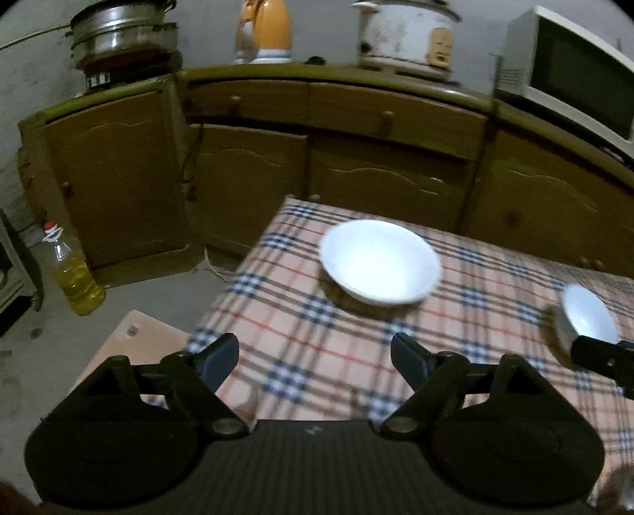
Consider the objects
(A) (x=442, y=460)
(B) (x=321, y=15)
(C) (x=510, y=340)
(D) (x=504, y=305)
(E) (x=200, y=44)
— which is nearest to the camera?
(A) (x=442, y=460)

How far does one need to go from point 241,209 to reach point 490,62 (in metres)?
0.977

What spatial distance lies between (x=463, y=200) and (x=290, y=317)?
0.484 metres

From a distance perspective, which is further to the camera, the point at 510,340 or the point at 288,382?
the point at 510,340

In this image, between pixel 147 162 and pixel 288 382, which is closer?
pixel 288 382

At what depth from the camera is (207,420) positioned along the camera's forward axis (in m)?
0.063

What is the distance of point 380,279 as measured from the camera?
1.264 feet

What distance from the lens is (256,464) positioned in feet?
0.158

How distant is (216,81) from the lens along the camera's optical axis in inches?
23.74

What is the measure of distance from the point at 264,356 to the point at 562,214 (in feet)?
2.222

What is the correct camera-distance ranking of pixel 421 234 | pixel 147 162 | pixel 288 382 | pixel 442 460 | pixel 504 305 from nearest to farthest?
1. pixel 442 460
2. pixel 288 382
3. pixel 504 305
4. pixel 421 234
5. pixel 147 162

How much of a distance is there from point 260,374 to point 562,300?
397 mm

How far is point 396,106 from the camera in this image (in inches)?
19.67

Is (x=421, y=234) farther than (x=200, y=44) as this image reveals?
No

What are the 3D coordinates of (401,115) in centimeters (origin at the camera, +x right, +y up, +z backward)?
(16.9, 30.3, -50.8)

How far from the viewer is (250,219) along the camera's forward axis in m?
0.833

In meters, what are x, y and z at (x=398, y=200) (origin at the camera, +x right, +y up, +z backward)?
(0.191, 0.161, -0.651)

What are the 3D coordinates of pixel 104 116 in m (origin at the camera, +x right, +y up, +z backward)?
(-0.578, 0.420, -0.571)

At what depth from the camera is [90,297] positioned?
813 millimetres

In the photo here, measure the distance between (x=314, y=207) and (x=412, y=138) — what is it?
0.247m

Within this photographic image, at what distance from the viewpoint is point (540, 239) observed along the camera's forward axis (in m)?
0.546

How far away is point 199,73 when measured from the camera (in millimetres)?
603

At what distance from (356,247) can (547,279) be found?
14.72 inches
